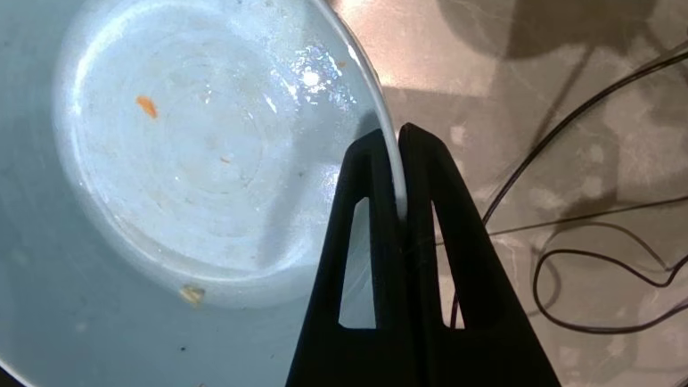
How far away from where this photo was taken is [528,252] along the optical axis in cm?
63.2

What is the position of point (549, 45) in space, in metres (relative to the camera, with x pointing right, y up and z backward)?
(0.189, 0.137, -0.522)

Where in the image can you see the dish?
(133, 141)

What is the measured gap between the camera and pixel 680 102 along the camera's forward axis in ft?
1.737

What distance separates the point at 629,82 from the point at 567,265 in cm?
21.1

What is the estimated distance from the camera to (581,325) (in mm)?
662

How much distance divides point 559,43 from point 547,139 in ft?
0.305

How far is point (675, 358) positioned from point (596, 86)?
13.87 inches

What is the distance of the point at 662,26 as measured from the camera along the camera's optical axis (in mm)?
503

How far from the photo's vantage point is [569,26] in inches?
20.22

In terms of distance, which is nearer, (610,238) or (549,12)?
(549,12)

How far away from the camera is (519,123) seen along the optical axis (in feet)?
1.812

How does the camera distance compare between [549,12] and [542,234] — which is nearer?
[549,12]

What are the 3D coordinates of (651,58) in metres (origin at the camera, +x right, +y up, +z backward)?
(0.280, 0.123, -0.516)

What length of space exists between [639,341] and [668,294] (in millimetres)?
67

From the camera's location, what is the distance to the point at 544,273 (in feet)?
2.104

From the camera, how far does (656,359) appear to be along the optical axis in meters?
0.669
